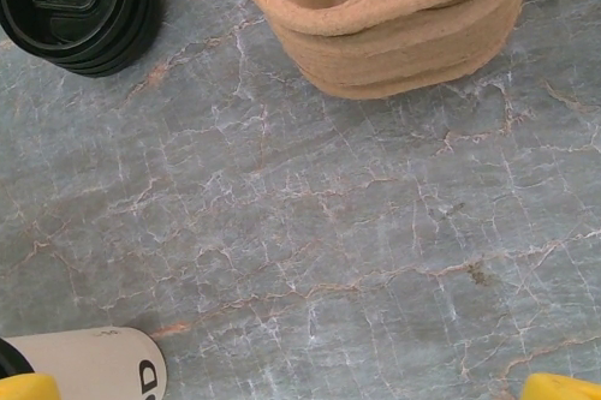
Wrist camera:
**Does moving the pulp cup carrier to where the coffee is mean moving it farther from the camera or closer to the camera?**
farther

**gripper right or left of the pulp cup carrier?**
left

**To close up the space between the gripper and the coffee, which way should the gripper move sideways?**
left

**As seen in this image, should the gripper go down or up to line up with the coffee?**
down

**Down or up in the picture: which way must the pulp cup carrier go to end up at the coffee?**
down

